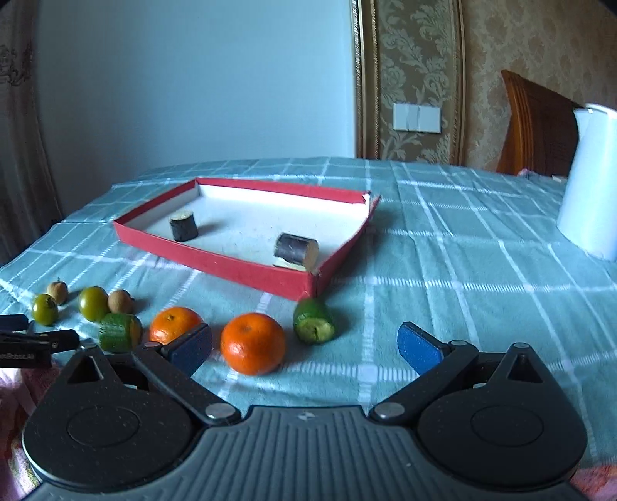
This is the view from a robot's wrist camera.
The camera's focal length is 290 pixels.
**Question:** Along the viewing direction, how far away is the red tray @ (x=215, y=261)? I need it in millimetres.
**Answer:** about 265 mm

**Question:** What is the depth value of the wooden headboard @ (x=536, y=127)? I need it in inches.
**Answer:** about 30.6 in

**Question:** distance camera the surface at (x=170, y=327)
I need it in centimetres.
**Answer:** about 18.1 cm

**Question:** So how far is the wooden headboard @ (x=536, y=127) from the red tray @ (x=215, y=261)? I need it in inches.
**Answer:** about 48.7 in

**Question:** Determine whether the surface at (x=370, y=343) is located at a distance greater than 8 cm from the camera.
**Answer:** yes

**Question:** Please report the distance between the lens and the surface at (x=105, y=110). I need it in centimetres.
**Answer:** about 76.0 cm

